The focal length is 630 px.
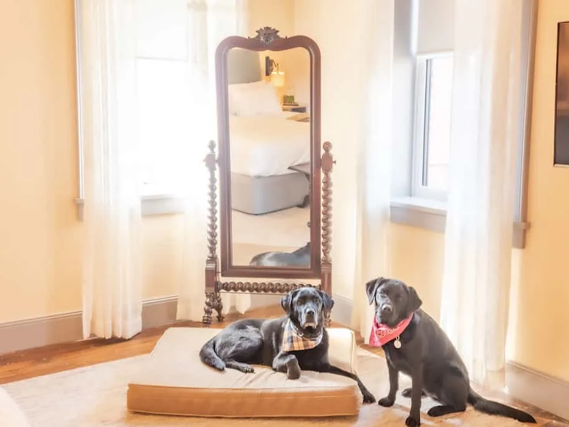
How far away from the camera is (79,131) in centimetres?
358

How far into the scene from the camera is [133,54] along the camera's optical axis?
11.8 ft

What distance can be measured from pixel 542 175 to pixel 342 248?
5.03 feet

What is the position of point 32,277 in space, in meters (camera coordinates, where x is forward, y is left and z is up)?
(3.58, 1.44, -0.36)

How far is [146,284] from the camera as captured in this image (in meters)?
3.98

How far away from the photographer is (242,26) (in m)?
3.89

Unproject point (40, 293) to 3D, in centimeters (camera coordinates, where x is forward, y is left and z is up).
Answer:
(361, 141, -46)

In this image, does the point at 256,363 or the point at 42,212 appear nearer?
the point at 256,363

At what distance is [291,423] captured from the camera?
8.72ft

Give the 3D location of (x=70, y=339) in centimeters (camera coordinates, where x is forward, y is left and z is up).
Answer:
(372, 127, -75)

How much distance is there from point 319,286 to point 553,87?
1.72 metres

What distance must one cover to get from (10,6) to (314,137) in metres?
1.78

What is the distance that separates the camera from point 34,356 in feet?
11.4

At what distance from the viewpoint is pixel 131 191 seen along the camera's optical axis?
144 inches

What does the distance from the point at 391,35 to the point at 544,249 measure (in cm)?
141

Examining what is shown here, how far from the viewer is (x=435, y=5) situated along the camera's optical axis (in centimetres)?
342

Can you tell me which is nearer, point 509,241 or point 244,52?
point 509,241

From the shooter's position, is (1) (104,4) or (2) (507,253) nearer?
(2) (507,253)

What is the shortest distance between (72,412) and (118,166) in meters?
1.41

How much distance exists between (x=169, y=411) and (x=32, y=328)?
1319 mm

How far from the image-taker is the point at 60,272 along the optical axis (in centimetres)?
367
